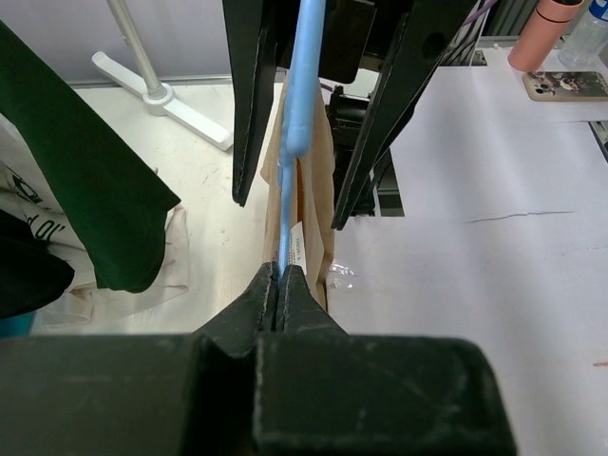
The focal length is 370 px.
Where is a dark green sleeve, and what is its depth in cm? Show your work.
Location: (115, 201)
Edges: (30, 50), (156, 274)
Span in pixels = sqrt((156 - 30)**2 + (274 - 50)**2) = 257 px
Real span ~ 23.9 cm
Depth = focal length * real span / span in pixels = 370 * 23.9 / 257 = 34.4 cm
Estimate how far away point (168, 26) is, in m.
0.693
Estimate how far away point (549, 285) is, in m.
0.521
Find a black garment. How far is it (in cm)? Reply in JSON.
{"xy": [34, 277], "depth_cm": 34.4}
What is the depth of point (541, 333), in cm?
48.7
